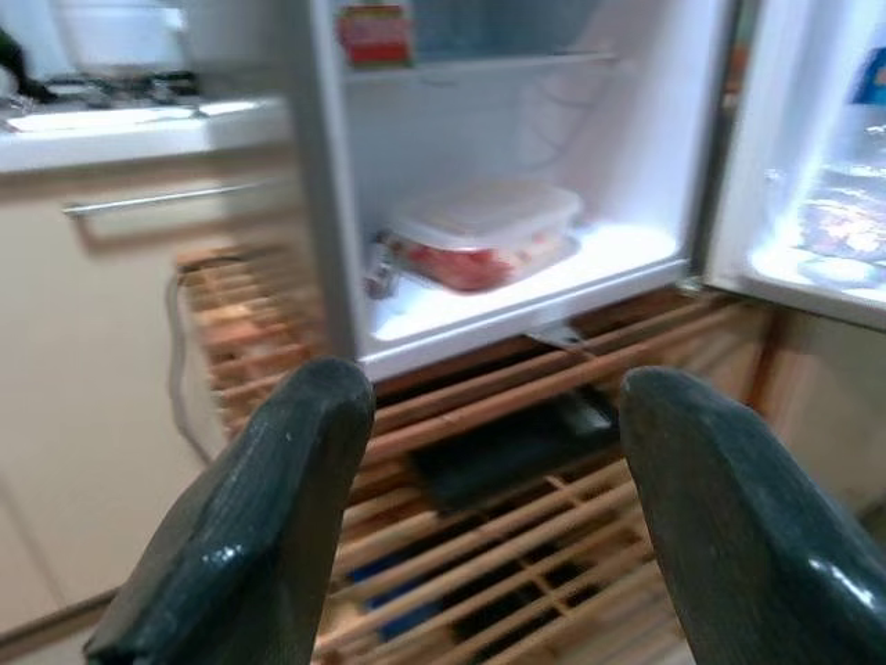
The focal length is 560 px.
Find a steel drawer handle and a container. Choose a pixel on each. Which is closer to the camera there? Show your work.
Steel drawer handle: at (75, 211), depth ≈ 68.2 cm
Container: at (478, 236), depth ≈ 51.2 cm
Depths: 51.2 < 68.2
Answer: container
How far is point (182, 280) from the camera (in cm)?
75.0
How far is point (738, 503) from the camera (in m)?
0.063
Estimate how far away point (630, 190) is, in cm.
62.6
